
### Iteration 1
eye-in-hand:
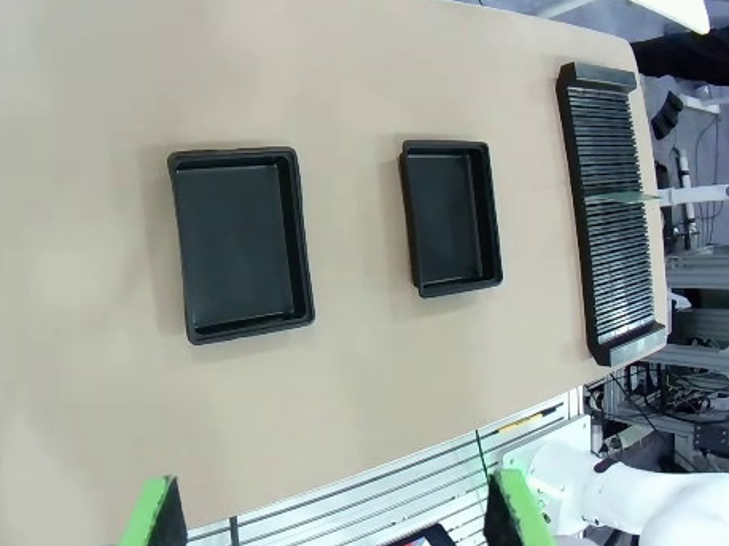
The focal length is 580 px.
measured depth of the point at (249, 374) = 23.7 in
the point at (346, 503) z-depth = 32.2 in

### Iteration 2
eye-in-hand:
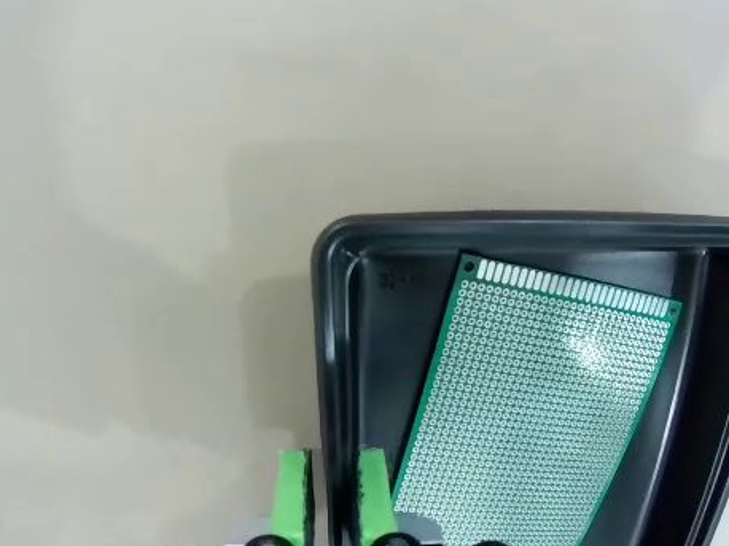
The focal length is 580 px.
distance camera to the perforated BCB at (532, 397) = 6.6 in
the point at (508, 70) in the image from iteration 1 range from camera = 31.4 in
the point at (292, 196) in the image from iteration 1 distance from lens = 23.7 in
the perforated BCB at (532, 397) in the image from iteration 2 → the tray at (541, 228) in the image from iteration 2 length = 2.6 in
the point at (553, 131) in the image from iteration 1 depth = 33.2 in
